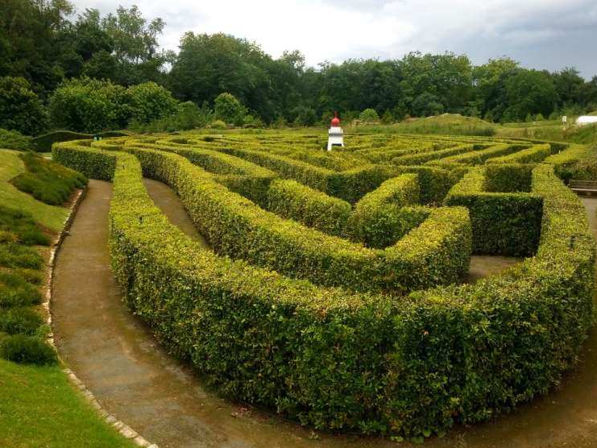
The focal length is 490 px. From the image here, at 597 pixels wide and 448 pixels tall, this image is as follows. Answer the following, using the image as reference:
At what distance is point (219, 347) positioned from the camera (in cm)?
785

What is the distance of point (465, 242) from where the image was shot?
11.8m

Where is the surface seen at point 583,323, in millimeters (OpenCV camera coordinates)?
(5115, 1786, 8411)

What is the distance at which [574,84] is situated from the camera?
72728 mm

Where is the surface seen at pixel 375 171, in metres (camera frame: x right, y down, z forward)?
(2.89, -1.99, 18.26)

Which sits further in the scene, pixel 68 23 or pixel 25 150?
pixel 68 23

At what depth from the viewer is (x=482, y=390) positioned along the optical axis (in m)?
6.73

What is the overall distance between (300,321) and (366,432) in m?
1.77

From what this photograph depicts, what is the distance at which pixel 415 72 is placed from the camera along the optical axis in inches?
2995

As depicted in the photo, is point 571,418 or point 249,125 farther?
point 249,125

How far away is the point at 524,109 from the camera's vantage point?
65677 millimetres

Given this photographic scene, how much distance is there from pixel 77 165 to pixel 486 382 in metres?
27.4

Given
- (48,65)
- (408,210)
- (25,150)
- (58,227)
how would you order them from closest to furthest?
1. (408,210)
2. (58,227)
3. (25,150)
4. (48,65)

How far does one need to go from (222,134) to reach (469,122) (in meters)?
23.3

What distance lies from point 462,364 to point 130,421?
4793 millimetres

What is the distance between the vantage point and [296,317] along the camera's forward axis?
22.9ft

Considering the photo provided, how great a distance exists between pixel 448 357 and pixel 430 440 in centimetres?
115

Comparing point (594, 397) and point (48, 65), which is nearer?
point (594, 397)

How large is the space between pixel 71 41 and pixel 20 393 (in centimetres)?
7224

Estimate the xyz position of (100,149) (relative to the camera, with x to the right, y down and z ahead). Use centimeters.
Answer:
(-1132, -429, 2918)

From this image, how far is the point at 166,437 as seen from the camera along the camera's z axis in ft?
22.7

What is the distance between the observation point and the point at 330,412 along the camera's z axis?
22.4ft

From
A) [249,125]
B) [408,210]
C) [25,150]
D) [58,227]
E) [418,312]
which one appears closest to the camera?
[418,312]
